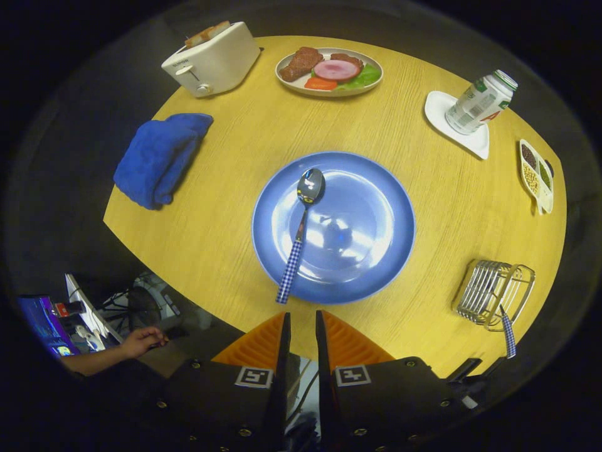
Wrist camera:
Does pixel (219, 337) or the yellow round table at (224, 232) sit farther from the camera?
Pixel (219, 337), it's more distant.
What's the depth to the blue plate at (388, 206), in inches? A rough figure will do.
Somewhere near 10 inches.
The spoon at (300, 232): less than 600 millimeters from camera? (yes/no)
yes
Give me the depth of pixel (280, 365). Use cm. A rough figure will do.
7 centimeters, roughly.
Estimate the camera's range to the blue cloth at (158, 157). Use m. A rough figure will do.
It's roughly 0.25 meters from the lens.
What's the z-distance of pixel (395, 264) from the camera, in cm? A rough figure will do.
Maybe 24 centimeters.
